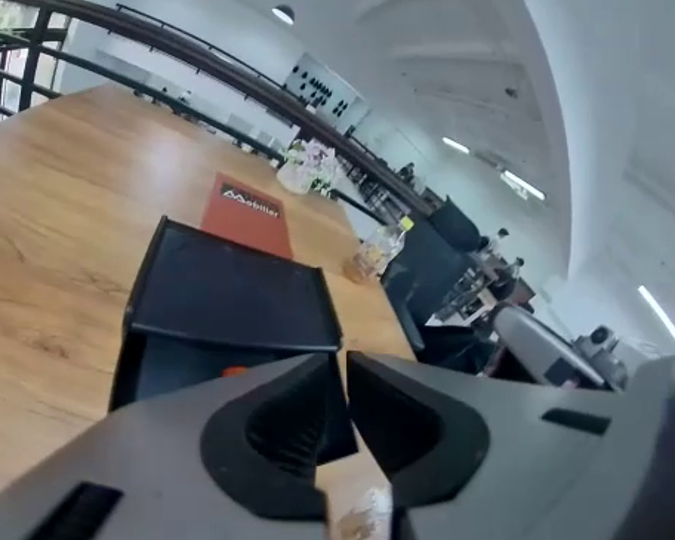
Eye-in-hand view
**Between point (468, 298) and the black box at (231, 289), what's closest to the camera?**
the black box at (231, 289)

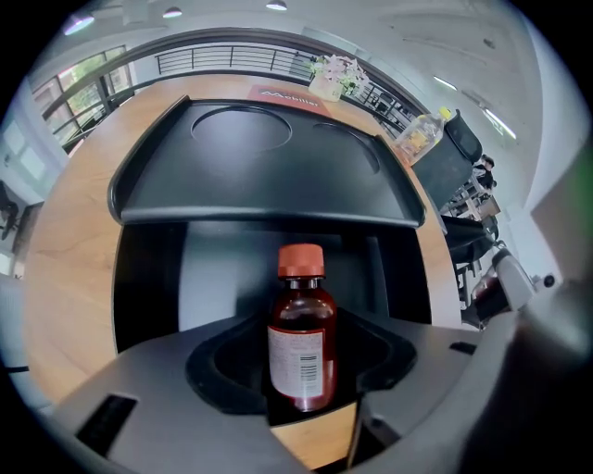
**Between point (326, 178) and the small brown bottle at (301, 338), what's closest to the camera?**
the small brown bottle at (301, 338)

